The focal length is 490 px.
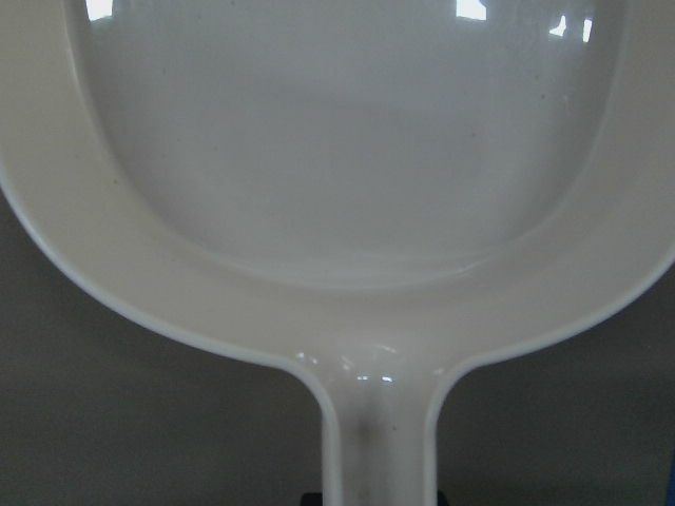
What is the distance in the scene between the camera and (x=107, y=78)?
17.6 centimetres

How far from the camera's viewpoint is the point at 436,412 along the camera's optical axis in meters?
0.159

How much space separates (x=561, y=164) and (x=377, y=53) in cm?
8.2

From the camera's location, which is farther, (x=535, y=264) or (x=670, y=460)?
(x=670, y=460)

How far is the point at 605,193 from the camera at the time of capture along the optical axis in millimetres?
176

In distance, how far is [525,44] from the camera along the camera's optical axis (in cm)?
18.5

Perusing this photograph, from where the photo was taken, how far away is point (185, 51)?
0.575 feet

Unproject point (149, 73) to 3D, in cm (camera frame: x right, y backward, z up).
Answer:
(-6.8, -17.7, 6.6)

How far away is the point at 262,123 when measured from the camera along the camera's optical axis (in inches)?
7.06

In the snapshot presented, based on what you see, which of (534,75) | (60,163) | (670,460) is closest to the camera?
(60,163)

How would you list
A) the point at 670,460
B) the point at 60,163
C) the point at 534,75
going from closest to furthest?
the point at 60,163, the point at 534,75, the point at 670,460

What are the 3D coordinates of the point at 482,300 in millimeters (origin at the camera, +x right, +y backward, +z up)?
(51, -174, -16)

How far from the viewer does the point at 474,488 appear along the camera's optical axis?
21.7 cm

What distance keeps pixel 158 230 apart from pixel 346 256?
2.78 inches

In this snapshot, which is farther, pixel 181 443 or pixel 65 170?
pixel 181 443

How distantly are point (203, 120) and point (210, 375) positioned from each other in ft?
0.325

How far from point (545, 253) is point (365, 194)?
0.070 metres

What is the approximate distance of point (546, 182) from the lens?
0.617 feet

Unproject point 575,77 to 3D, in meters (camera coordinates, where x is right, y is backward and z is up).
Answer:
(0.090, -0.186, 0.068)

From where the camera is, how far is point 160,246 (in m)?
0.180

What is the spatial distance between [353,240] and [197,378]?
0.275ft

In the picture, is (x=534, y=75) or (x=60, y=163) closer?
(x=60, y=163)

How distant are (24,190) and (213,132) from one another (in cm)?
6.4
